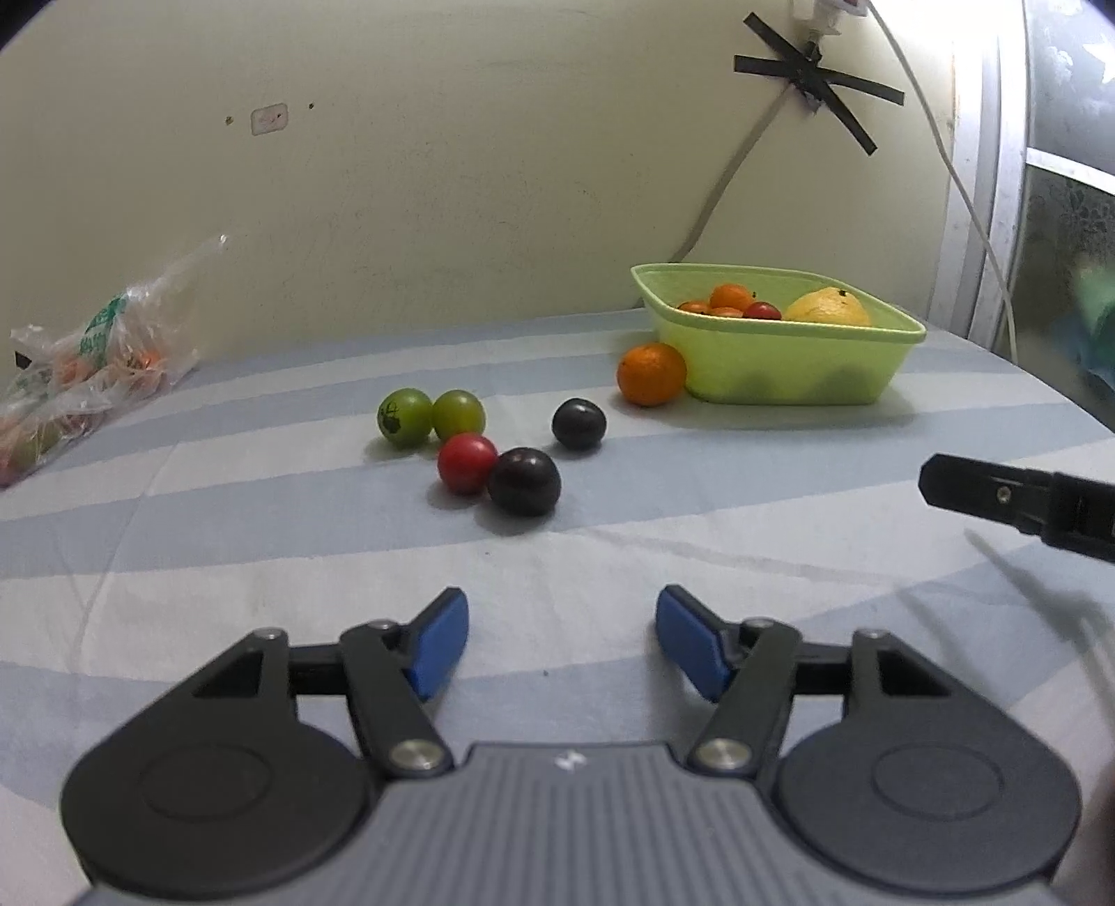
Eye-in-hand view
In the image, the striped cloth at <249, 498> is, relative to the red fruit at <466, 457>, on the left.
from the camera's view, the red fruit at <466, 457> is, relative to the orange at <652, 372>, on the left.
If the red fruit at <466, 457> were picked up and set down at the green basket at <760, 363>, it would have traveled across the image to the right.
